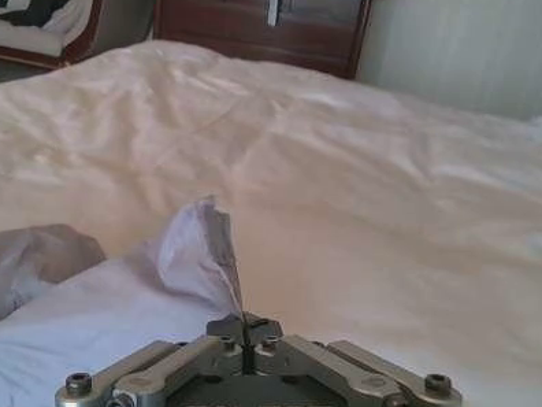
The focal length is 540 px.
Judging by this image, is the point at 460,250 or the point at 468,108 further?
the point at 468,108

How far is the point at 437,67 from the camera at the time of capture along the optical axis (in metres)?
3.257

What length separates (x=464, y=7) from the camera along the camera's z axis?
3.110 metres

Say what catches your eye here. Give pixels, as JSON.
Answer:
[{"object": "grey cloth", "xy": [193, 263]}]

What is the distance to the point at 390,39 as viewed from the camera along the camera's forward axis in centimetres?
324.6

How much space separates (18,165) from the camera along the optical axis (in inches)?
23.90

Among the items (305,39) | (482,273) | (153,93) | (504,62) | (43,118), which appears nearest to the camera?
(482,273)

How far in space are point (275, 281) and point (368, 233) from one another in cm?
16.1

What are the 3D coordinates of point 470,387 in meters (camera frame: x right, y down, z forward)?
(0.145, 0.135, 0.408)

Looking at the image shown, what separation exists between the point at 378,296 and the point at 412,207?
0.251 m

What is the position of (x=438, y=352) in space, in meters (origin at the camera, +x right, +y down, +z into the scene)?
(0.131, 0.118, 0.439)

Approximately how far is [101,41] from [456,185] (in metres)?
2.570

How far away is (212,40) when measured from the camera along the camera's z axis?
2953 millimetres

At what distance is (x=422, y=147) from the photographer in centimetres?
100.4

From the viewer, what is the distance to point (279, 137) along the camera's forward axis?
897 mm

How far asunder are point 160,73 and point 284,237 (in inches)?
30.10

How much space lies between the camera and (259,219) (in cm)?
59.6

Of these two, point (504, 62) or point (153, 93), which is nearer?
point (153, 93)
